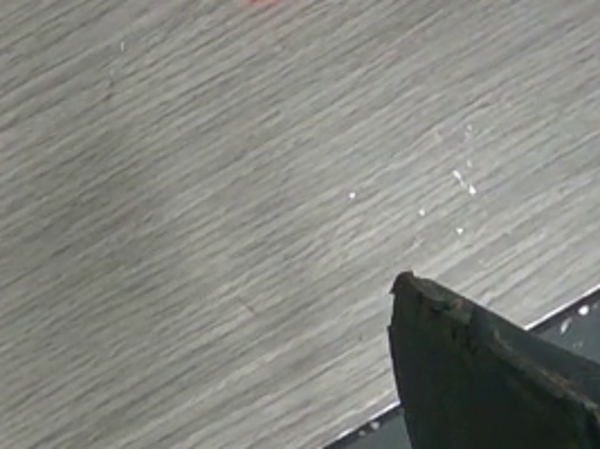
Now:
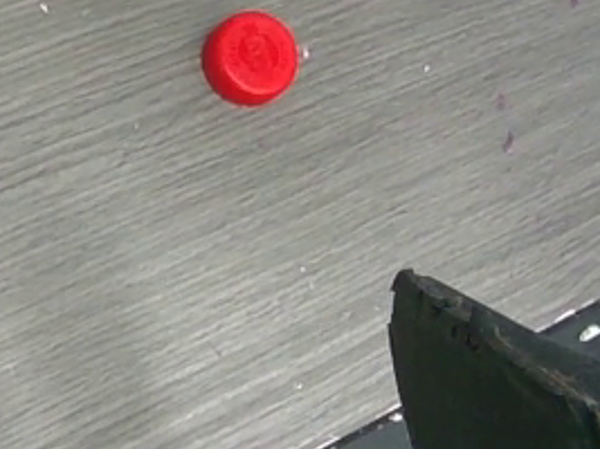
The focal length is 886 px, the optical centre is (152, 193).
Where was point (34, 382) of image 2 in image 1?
[35, 364]
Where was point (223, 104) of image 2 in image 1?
[231, 1]
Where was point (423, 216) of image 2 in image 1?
[514, 107]
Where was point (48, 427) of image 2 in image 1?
[56, 412]
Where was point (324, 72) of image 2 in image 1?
out of view
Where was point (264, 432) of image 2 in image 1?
[316, 395]
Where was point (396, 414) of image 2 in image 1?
hidden
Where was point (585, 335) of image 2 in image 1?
out of view
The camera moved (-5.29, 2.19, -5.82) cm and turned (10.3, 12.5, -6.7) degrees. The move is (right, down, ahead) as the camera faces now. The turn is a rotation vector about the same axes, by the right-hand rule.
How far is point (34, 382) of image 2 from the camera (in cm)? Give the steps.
In image 1: (35, 364)
Lens distortion: small
With the camera's turn undone = (35, 364) rotated by (-10.3, -12.5, 6.7) degrees = (-215, 524)
Shift in x = -215 - 34 = -249 px
Pixels from centre = -215 - 152 = -367 px
Depth = (focal length × move right - pixels from centre × move ahead) / shift = (886 × (-5.29) - (-367) × (-5.82)) / (-249) = (-4686.94 - 2135.94) / (-249) = -6822.88 / (-249) = 27.4 cm
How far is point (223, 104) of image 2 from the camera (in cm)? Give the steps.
In image 1: (231, 1)
Lens distortion: small
With the camera's turn undone = (231, 1) rotated by (-10.3, -12.5, 6.7) degrees = (49, 162)
Shift in x = 49 - 223 = -174 px
Pixels from centre = 49 - 152 = -103 px
Depth = (focal length × move right - pixels from centre × move ahead) / shift = (886 × (-5.29) - (-103) × (-5.82)) / (-174) = (-4686.94 - 599.46) / (-174) = -5286.4 / (-174) = 30.4 cm
